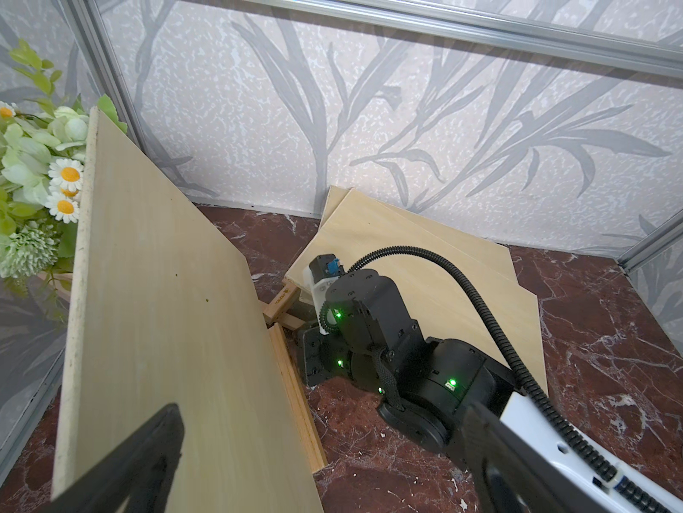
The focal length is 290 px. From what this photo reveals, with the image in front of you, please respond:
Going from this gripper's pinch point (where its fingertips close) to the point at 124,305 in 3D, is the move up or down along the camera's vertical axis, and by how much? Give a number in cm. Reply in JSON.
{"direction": "up", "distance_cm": 2.3}

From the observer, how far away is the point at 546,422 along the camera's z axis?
0.215 meters

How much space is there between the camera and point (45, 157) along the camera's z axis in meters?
0.224

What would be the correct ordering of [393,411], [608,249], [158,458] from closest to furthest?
[158,458] → [393,411] → [608,249]

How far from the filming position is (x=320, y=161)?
61.8 cm

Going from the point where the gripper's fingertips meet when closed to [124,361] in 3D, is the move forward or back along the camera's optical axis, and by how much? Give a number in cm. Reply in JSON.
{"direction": "forward", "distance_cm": 5.1}

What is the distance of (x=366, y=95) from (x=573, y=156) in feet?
1.429

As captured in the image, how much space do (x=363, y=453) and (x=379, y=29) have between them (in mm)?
596

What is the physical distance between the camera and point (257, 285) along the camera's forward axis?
548 mm

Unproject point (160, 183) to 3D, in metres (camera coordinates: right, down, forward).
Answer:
(-0.178, -0.067, 0.269)

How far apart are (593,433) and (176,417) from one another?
2.153ft

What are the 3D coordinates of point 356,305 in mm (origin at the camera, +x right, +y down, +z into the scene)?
(12, 40, 258)

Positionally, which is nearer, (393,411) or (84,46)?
(393,411)

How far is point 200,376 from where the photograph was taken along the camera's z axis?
0.686 ft

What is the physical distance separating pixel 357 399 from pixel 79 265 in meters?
0.412

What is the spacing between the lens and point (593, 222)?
2.397 ft

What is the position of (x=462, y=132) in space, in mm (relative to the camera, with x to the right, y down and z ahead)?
(232, -225, 573)

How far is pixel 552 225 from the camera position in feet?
2.424

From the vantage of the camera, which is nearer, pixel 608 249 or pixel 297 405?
pixel 297 405

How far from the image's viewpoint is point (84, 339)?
0.129m

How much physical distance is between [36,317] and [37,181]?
1.080 ft

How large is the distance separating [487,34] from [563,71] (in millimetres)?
162

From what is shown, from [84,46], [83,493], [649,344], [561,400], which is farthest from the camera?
[649,344]

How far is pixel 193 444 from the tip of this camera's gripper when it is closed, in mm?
131

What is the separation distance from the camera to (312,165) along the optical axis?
0.623m

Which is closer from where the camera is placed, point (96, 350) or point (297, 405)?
point (96, 350)

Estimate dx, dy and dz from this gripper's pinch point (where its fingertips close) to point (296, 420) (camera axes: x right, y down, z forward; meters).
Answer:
(-0.054, 0.155, 0.286)
